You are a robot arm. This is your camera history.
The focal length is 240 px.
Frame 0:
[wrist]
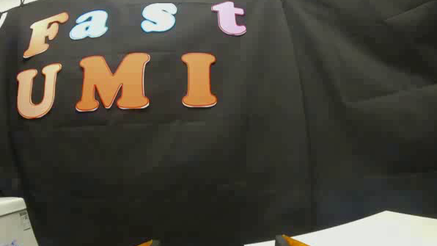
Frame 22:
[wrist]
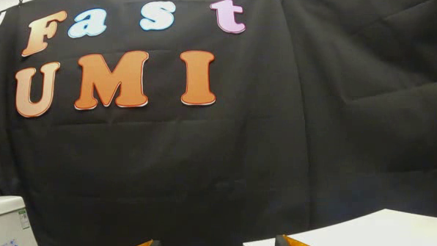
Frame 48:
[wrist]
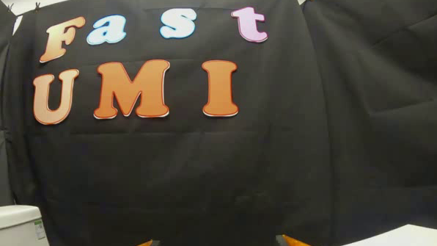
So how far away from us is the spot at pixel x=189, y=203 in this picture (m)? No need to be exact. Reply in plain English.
Measured from the camera, the spot at pixel x=189, y=203 is 1.1 m away.

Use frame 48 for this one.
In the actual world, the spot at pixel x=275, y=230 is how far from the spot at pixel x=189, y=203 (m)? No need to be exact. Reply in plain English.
Measured in 3D, the distance from the spot at pixel x=275, y=230 to the spot at pixel x=189, y=203 is 0.5 m.

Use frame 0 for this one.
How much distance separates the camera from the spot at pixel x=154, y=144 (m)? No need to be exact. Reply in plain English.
In camera coordinates, the spot at pixel x=154, y=144 has a depth of 1.2 m.

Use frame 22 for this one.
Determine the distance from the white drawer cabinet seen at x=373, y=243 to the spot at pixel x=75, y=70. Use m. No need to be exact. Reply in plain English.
In the real scene, the white drawer cabinet seen at x=373, y=243 and the spot at pixel x=75, y=70 are separated by 1.6 m, point to point.

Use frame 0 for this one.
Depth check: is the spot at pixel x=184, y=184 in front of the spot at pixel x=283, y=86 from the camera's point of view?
Yes

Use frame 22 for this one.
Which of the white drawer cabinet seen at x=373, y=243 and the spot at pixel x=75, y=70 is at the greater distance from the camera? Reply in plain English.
In terms of distance to the camera, between the white drawer cabinet seen at x=373, y=243 and the spot at pixel x=75, y=70 the larger belongs to the spot at pixel x=75, y=70.

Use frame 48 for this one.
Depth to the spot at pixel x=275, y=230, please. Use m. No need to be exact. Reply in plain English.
The spot at pixel x=275, y=230 lies at roughly 1.1 m from the camera.

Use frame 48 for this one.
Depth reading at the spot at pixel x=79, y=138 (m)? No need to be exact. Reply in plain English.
The spot at pixel x=79, y=138 sits 1.1 m from the camera.

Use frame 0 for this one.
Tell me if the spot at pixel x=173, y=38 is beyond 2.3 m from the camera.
No

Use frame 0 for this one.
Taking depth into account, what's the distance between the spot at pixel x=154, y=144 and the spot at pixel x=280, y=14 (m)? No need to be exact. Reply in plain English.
Straight-line distance, the spot at pixel x=154, y=144 to the spot at pixel x=280, y=14: 1.3 m.

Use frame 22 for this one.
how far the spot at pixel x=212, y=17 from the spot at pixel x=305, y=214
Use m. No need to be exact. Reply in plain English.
Measured point to point, the spot at pixel x=212, y=17 and the spot at pixel x=305, y=214 are 1.4 m apart.

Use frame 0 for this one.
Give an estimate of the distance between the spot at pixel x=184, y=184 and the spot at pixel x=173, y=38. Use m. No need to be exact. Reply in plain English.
The segment joining the spot at pixel x=184, y=184 and the spot at pixel x=173, y=38 has a length of 0.9 m.

